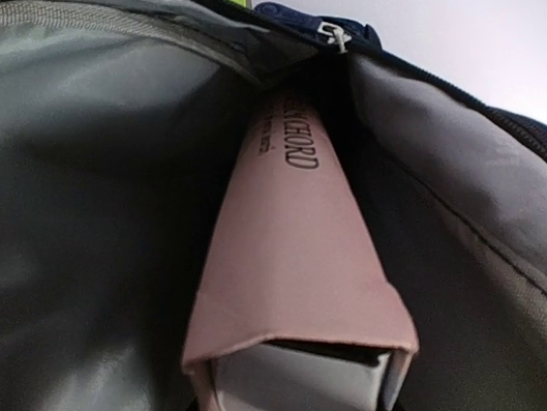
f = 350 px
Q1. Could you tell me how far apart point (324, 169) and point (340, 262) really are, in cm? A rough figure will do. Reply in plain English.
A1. The distance separating point (324, 169) and point (340, 262) is roughly 4 cm.

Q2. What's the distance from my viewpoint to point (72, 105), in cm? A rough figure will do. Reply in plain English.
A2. The distance between the lens and point (72, 105) is 11 cm.

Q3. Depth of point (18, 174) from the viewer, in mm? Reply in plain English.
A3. In camera coordinates, point (18, 174) has a depth of 96 mm.

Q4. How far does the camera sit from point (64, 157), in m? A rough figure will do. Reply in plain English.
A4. Seen from the camera, point (64, 157) lies at a depth of 0.11 m.

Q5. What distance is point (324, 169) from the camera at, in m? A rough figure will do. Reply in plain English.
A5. The z-distance from the camera to point (324, 169) is 0.11 m.

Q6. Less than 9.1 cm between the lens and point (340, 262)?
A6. yes

